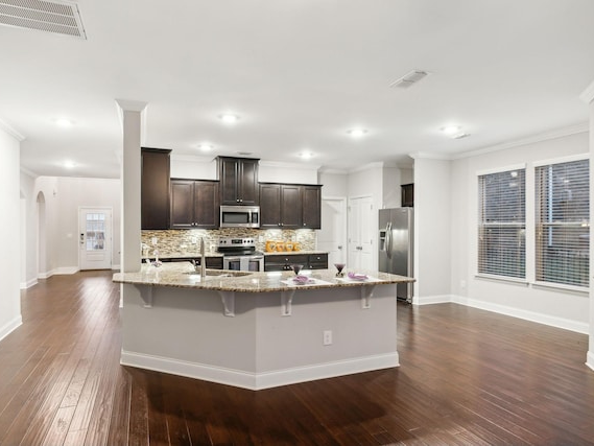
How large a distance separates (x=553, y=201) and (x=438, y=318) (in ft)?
7.54

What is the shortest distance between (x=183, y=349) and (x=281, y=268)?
400 cm

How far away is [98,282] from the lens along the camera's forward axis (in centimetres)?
957

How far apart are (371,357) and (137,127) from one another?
3348 millimetres

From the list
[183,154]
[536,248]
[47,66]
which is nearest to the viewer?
[47,66]

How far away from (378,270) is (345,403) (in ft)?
16.0

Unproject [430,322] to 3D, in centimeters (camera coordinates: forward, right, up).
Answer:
(557, 192, -142)

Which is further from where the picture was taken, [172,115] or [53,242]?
[53,242]

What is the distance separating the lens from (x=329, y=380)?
136 inches

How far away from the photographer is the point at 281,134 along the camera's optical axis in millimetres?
5526

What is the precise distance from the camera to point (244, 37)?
2.69m

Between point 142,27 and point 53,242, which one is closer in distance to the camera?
point 142,27

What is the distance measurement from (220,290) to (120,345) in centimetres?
206

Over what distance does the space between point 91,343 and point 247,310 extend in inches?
96.3

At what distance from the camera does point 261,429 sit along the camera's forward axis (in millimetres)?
2601

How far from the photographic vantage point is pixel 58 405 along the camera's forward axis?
2.95m

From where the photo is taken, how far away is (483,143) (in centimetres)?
611

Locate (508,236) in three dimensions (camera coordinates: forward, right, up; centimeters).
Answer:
(610, 333, -21)

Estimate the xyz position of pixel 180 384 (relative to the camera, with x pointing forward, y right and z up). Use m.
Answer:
(3.34, -1.01, -1.40)

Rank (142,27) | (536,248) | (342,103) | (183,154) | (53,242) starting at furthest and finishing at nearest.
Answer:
(53,242) → (183,154) → (536,248) → (342,103) → (142,27)

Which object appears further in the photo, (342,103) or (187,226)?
(187,226)

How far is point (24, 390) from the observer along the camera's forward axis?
3237mm

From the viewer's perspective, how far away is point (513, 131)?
5.33 metres
